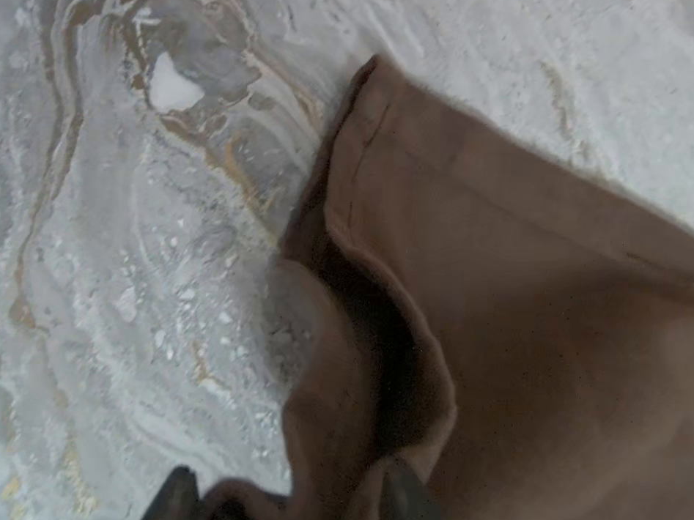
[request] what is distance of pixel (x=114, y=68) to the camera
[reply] 16.6 cm
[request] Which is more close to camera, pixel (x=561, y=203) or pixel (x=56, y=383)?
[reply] pixel (x=56, y=383)
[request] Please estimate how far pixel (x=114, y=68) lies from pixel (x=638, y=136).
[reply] 23.4 cm
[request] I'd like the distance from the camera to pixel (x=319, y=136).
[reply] 19.3 cm
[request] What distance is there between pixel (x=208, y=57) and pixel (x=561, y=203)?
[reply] 15.9 cm
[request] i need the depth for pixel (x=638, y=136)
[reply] 24.6 cm
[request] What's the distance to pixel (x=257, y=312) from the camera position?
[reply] 18.3 cm
